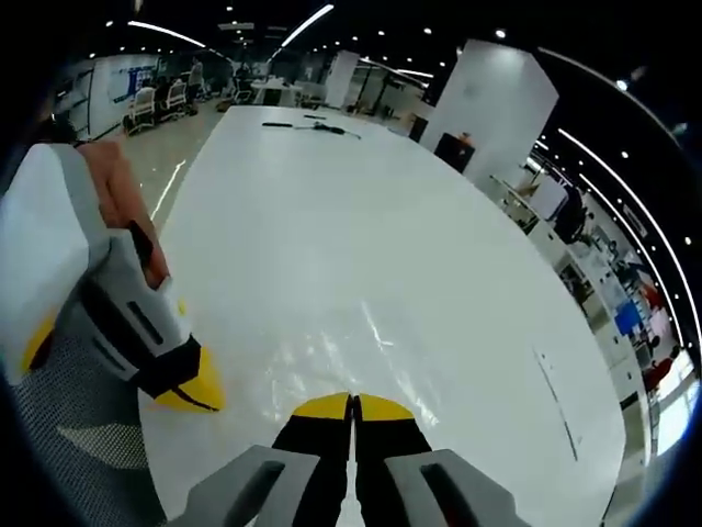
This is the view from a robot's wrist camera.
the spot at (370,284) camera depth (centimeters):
31.6
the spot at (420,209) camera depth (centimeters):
54.9
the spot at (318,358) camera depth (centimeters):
22.5
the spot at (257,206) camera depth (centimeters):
35.7
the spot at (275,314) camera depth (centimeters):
24.3
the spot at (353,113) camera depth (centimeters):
433.2
